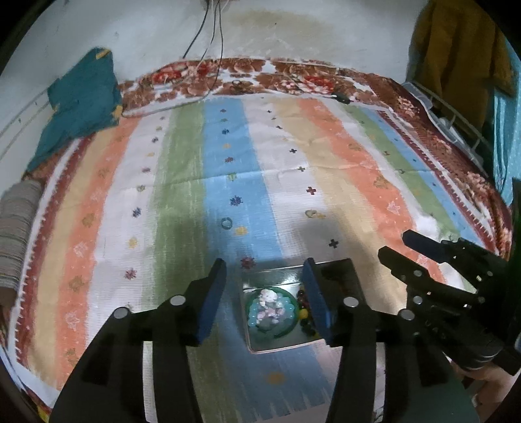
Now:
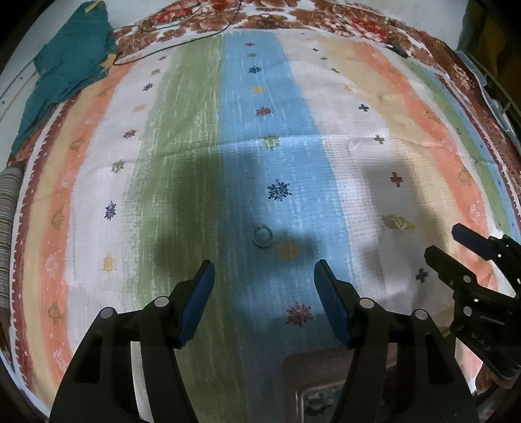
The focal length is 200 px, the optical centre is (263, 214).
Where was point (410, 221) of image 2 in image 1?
[321, 213]
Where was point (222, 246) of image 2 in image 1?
[205, 228]
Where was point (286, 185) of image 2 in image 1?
[239, 198]
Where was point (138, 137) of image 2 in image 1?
[152, 173]
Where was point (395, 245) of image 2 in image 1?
[309, 226]
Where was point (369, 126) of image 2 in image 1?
[295, 162]
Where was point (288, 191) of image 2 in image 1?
[241, 201]
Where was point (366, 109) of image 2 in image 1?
[295, 151]
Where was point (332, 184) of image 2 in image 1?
[266, 196]
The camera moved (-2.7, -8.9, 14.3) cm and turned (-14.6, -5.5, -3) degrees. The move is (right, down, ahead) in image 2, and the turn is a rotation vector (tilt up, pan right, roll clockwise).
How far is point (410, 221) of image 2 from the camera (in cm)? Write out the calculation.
Same point in image 1: (321, 213)
Lens distortion: too large to triangulate
Estimated depth ≈ 17.8 cm
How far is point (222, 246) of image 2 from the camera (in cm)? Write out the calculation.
Same point in image 1: (205, 228)
Lens distortion: small
With the camera's turn undone = (205, 228) rotated by (14.6, 5.5, 3) degrees = (225, 174)
Parallax in y = 174 − 246 = -72 px
Pixels from centre = 174 − 214 = -40 px
Depth = (focal length × move down − pixels from centre × move ahead) ÷ parallax = (200 × (-8.9) − (-40) × 14.3) ÷ (-72) = (-1780 − (-572)) ÷ (-72) = -1208 ÷ (-72) = 16.8 cm
